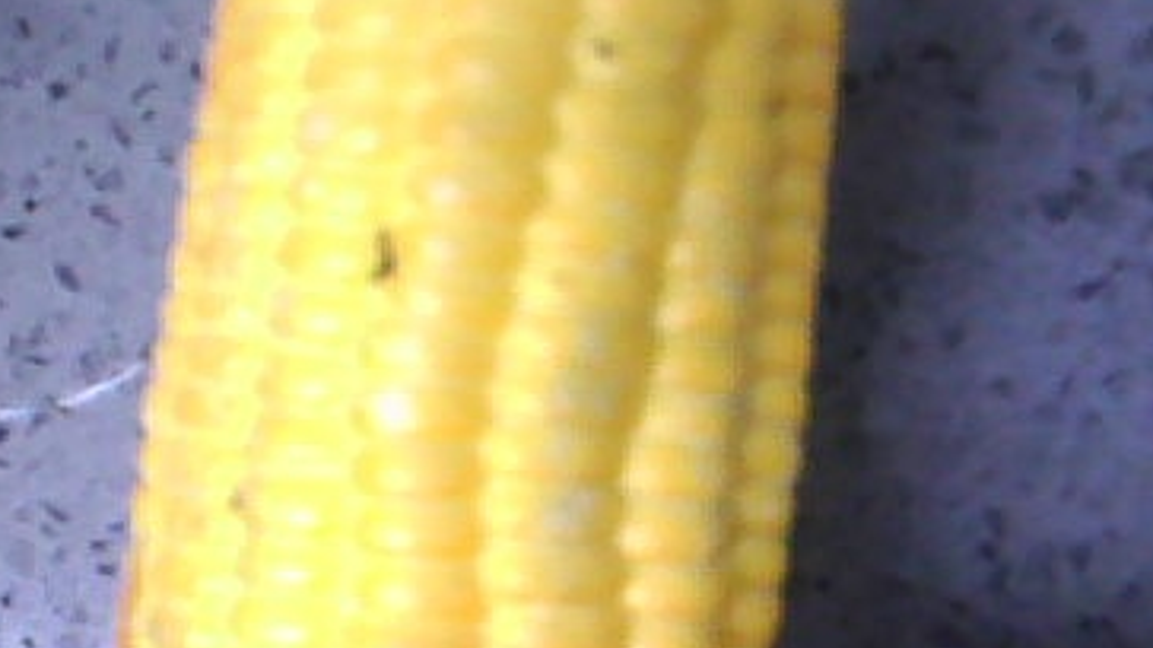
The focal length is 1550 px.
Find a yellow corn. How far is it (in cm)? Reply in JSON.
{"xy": [471, 443], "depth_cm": 9.4}
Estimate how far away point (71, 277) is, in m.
0.149
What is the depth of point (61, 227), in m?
0.150
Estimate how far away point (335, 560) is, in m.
0.095
